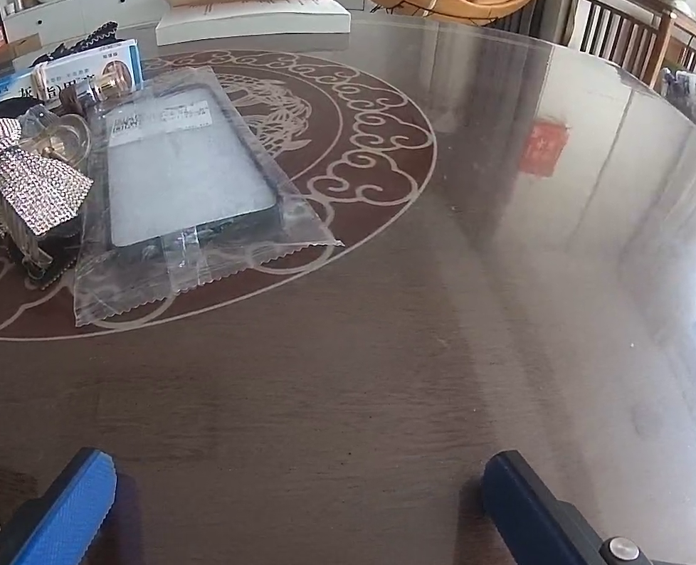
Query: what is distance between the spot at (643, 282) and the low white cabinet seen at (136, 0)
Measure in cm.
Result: 297.2 cm
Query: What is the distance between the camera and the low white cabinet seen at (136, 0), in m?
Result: 2.095 m
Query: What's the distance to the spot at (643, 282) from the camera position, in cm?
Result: 18.2 cm
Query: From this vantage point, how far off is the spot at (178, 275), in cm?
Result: 14.2 cm
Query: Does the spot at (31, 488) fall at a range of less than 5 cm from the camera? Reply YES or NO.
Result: NO
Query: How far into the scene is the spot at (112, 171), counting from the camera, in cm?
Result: 18.2 cm
